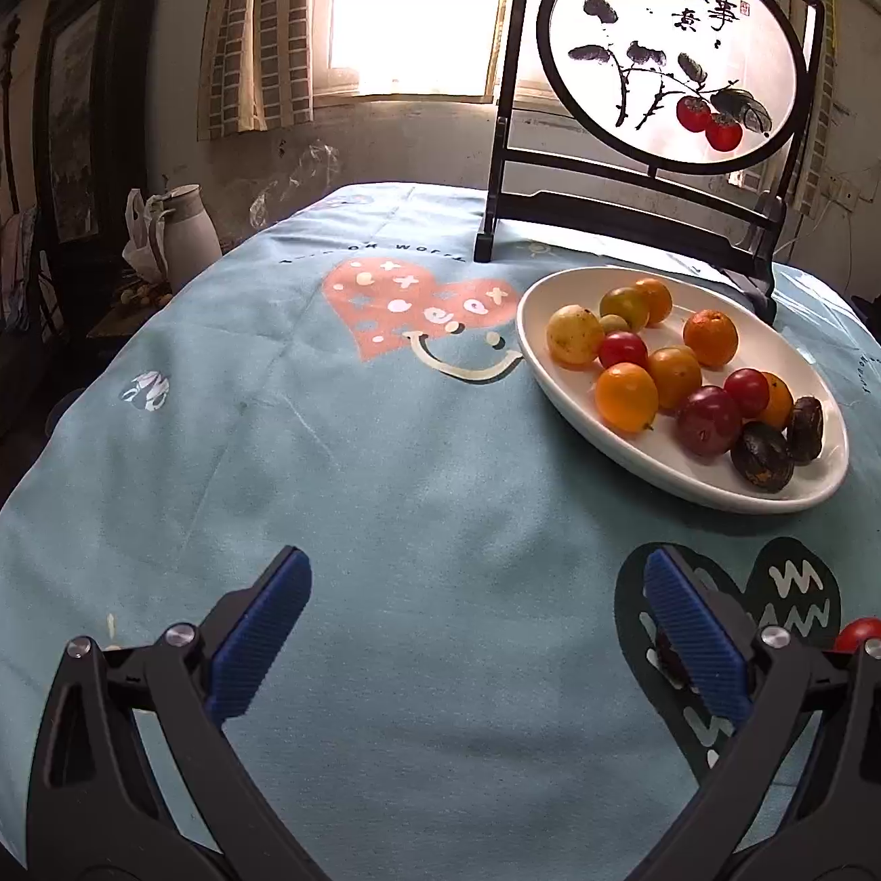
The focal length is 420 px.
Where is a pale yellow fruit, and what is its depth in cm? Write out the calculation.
Position in the image: (576, 335)
Endpoints: (547, 324), (599, 347)
Size in the image = sqrt((599 - 547)^2 + (347 - 324)^2) = 57 px
Physical size: about 3.5 cm
Distance = focal length * physical size / size in the image = 420 * 3.5 / 57 = 25.8 cm
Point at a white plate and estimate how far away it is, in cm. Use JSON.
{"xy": [576, 282], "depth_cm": 31.3}
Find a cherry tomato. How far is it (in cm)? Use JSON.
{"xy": [745, 383], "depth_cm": 20.7}
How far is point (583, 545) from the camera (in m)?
0.178
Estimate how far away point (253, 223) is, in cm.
78.9
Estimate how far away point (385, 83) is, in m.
0.740
